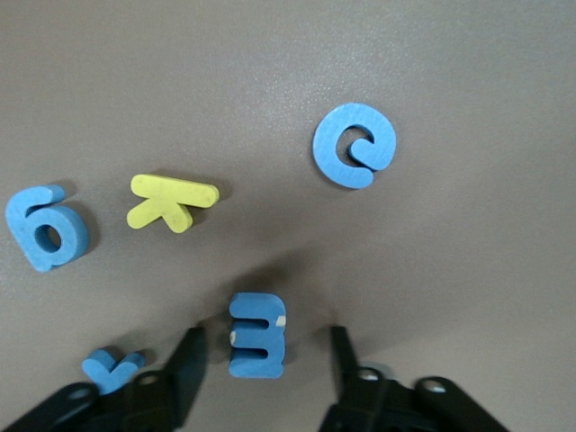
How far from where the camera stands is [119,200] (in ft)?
0.468

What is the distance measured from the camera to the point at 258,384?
158 mm

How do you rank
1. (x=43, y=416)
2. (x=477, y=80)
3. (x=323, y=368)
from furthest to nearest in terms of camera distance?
1. (x=323, y=368)
2. (x=477, y=80)
3. (x=43, y=416)

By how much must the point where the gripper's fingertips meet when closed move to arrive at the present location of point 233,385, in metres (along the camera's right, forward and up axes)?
(-0.015, -0.006, -0.017)

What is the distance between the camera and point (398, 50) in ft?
0.442

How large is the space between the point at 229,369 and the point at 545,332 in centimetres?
14.4

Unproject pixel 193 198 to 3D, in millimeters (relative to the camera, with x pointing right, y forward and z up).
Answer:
(-37, 136, 7)

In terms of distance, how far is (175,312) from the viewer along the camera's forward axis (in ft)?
0.497

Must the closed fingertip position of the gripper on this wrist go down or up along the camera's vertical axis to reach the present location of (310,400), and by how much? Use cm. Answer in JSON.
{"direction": "down", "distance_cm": 2.5}

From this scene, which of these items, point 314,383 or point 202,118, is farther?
point 314,383

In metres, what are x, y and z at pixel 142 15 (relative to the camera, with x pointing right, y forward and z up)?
(-0.056, 0.130, 0.076)

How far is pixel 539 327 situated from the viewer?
15.7 centimetres

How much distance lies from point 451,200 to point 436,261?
0.089ft

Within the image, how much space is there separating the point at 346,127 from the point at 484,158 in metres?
0.060

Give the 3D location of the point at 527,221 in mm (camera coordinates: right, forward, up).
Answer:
(102, 148, -2)

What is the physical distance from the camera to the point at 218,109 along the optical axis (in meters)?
0.137

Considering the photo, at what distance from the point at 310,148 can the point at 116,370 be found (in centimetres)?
12.5

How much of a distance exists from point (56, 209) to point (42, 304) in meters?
0.045

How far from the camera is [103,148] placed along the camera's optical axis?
0.455ft

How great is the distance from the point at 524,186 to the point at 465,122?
3.8 cm

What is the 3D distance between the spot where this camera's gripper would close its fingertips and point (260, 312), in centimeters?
2.6

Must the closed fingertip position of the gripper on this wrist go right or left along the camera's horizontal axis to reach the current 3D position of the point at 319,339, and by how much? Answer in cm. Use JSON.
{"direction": "right", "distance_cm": 2.4}

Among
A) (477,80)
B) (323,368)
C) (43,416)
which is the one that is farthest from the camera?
(323,368)

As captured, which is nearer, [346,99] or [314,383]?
[346,99]

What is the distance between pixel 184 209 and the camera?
139 millimetres

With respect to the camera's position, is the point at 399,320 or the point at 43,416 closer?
the point at 43,416

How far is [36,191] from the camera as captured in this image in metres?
0.135
